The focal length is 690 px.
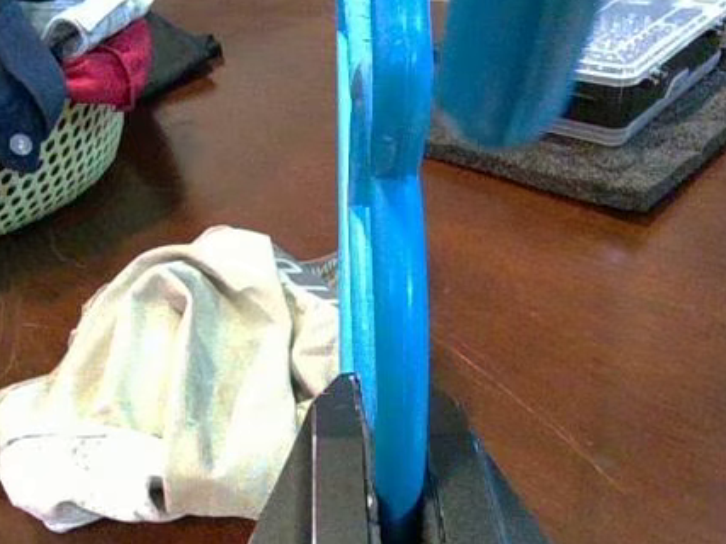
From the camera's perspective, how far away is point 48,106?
1.289 feet

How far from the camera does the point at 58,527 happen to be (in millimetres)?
250

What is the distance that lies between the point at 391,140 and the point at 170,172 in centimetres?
46.8

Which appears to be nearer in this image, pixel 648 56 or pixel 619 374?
pixel 619 374

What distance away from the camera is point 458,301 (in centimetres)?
34.9

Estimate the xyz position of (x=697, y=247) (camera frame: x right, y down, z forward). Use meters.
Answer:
(0.175, -0.012, 0.371)

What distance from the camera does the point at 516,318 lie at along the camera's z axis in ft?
1.102

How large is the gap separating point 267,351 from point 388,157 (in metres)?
0.199

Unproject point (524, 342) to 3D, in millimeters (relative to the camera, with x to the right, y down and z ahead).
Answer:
(75, 33, 322)

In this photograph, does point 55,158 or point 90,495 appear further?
point 55,158

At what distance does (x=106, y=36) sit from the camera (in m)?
0.448

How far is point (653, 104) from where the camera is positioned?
0.453 meters

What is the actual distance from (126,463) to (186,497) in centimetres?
2.3

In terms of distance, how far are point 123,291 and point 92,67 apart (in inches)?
7.52

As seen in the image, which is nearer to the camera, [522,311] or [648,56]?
[522,311]

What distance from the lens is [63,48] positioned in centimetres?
42.5

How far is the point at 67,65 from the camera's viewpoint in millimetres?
425

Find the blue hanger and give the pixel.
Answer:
(398, 232)
